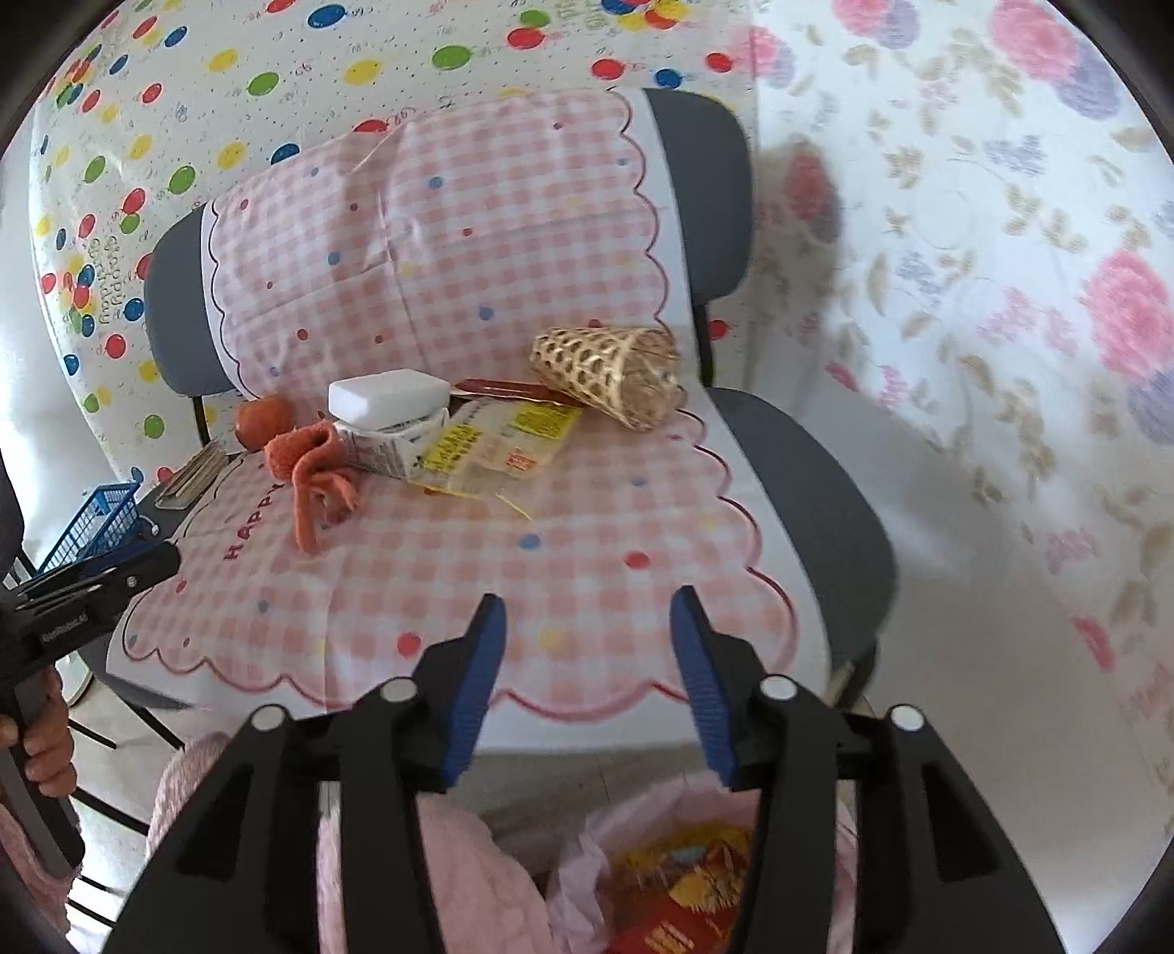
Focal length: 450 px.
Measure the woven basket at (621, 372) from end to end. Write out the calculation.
Actual size ≈ 13.0 cm
Endpoints: (542, 379), (678, 379)
Apparent size = 678 - 542 = 136 px
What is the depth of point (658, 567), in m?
0.27
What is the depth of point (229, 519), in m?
0.35
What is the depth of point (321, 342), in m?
0.43
